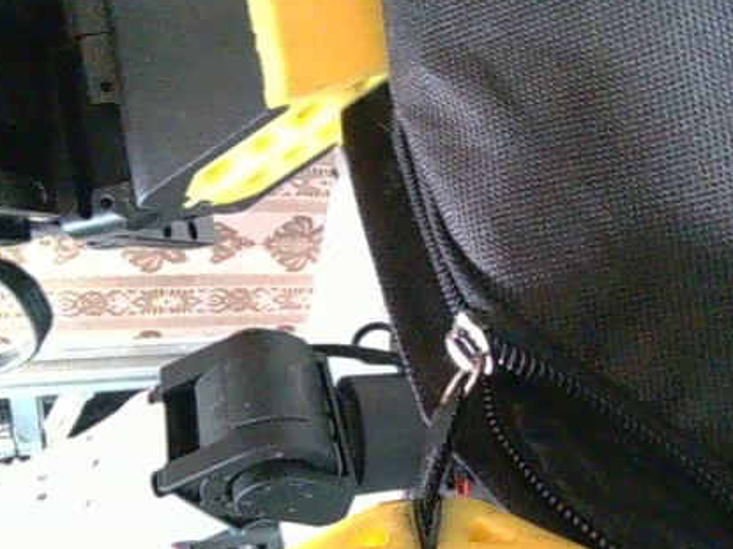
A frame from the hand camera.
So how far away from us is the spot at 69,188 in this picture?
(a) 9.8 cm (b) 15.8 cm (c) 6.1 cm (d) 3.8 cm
b
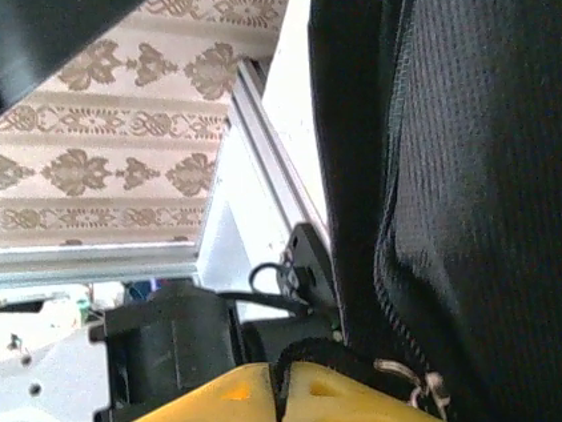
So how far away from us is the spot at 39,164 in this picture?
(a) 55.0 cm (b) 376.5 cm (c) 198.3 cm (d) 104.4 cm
a
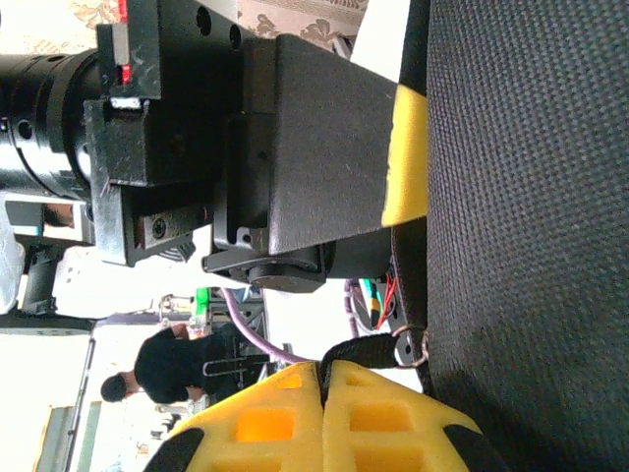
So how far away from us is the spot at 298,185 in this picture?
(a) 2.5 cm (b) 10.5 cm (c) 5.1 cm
b
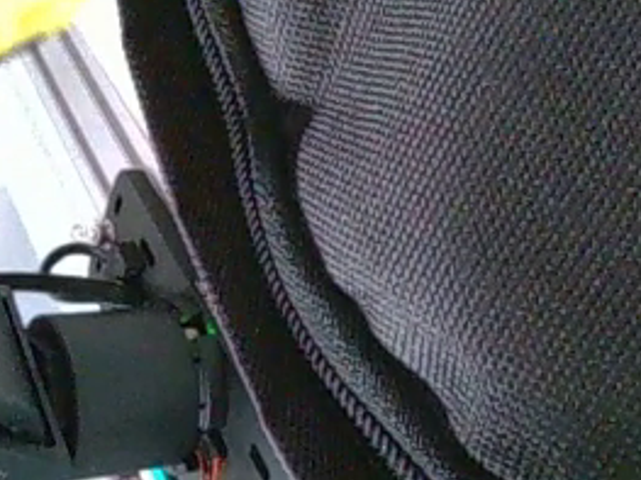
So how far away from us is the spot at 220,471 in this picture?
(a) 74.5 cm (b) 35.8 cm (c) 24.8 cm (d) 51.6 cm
b
